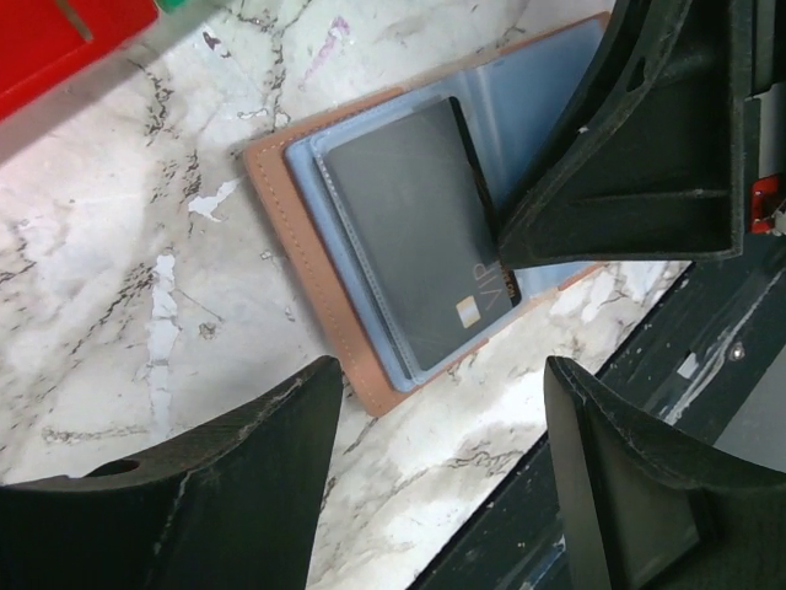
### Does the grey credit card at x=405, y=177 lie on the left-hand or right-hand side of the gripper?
Left.

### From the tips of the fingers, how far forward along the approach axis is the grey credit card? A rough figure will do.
0.07 metres.

